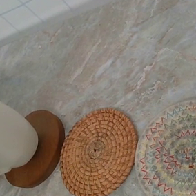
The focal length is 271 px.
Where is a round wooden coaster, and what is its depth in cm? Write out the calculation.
Pixel: (41, 148)
Edges: (24, 188), (51, 113)
Size in pixels = sqrt((51 - 24)**2 + (188 - 113)**2) = 80 px
True size ~ 10.3 cm
Distance = focal length * true size / size in pixels = 271 * 10.3 / 80 = 34.9 cm
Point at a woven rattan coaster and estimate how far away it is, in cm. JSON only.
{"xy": [98, 152], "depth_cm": 30.7}
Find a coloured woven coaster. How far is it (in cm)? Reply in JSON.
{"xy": [191, 154], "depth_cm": 24.6}
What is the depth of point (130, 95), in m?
0.322
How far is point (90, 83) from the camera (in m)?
0.370
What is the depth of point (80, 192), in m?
0.298
